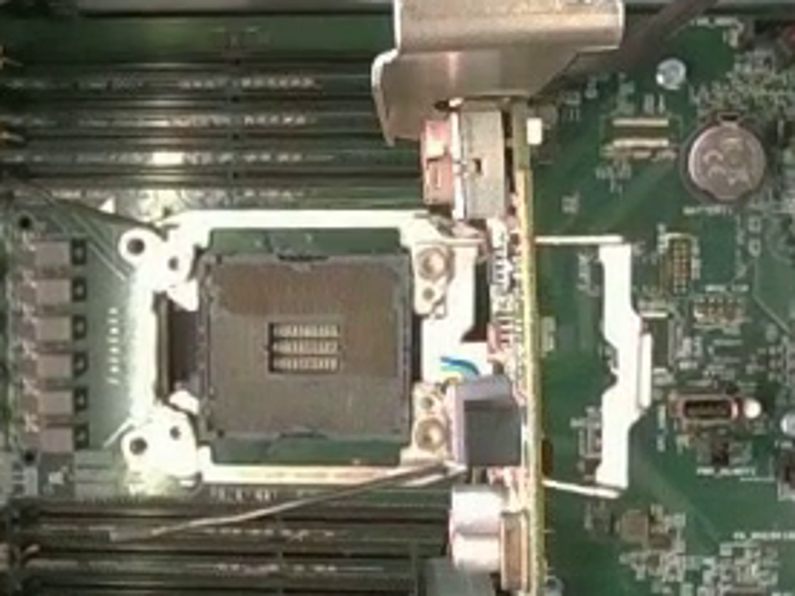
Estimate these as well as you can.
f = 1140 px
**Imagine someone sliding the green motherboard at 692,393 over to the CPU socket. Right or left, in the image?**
left

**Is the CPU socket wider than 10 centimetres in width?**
No.

